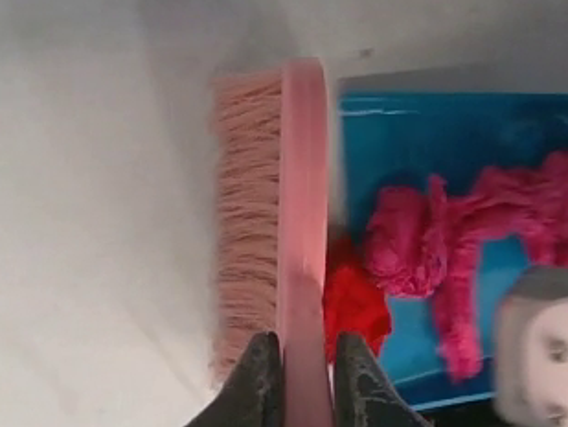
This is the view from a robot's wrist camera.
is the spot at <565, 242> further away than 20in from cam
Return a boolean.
false
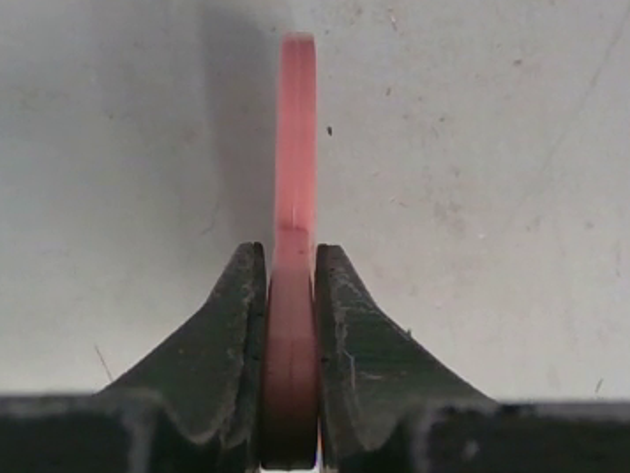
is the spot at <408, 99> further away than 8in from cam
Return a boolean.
true
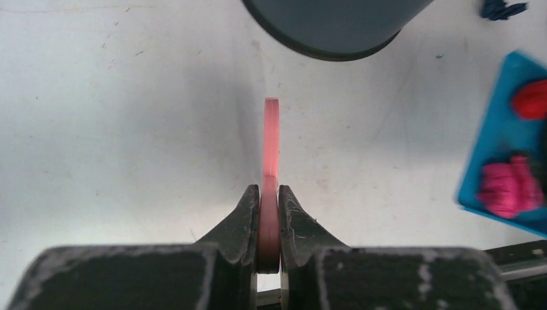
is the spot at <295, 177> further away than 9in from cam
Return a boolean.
true
